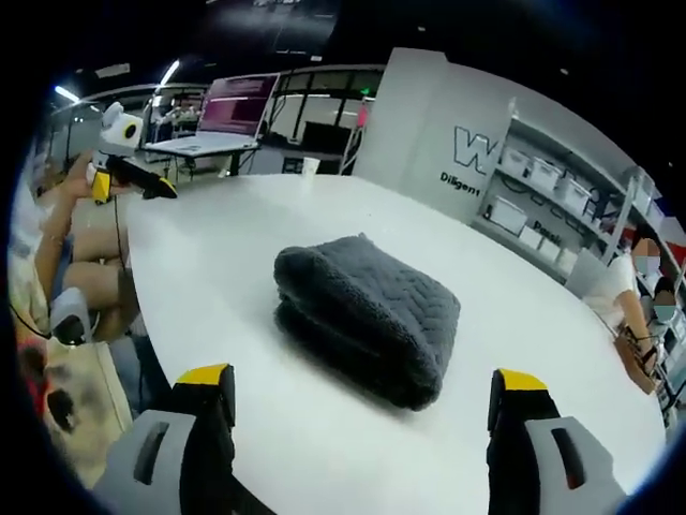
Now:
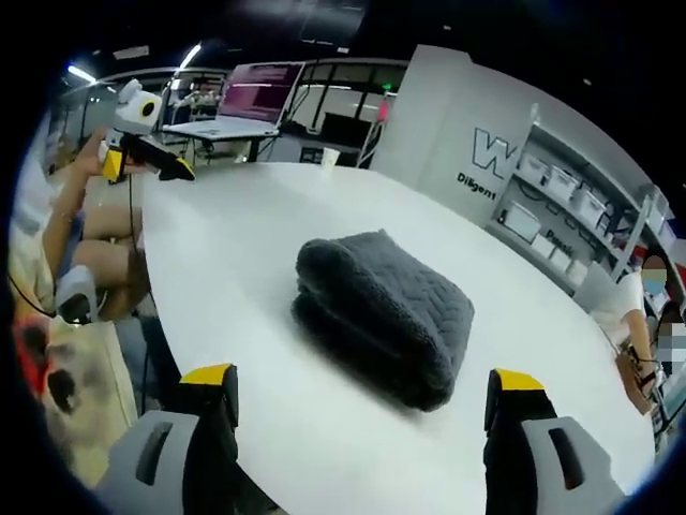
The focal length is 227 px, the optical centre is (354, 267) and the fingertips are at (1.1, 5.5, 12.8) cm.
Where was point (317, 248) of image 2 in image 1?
[293, 256]
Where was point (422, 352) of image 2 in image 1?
[403, 350]
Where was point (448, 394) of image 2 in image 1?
[436, 391]
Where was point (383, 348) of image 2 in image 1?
[362, 349]
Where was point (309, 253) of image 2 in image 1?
[285, 261]
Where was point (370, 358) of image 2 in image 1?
[354, 361]
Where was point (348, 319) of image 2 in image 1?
[328, 323]
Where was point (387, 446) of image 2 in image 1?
[378, 447]
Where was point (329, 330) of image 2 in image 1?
[312, 336]
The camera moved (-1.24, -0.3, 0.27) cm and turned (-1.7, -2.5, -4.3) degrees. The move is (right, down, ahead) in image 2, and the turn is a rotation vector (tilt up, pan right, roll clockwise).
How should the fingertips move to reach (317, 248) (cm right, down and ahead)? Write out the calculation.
Same point in image 1: (293, 256)
Lens distortion: too large to triangulate
Depth ≈ 18.3 cm
Right of the camera = (x - centre x) · depth / focal length = (317 - 354) · 18.3 / 227 = -3.0 cm
Down from the camera = (y - centre y) · depth / focal length = (248 - 267) · 18.3 / 227 = -1.5 cm
Offset = (right, down, depth) - fingertips = (-3.0, -1.5, 18.3) - (1.1, 5.5, 12.8) = (-4.1, -7.0, 5.5) cm
Between the fingers? no
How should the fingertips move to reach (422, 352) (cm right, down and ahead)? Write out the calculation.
Same point in image 1: (403, 350)
Lens distortion: too large to triangulate
Depth ≈ 16.4 cm
Right of the camera ≈ 5.4 cm
Down from the camera ≈ 6.7 cm
Offset = (right, down, depth) - fingertips = (5.4, 6.7, 16.4) - (1.1, 5.5, 12.8) = (4.3, 1.2, 3.6) cm
Between the fingers? no
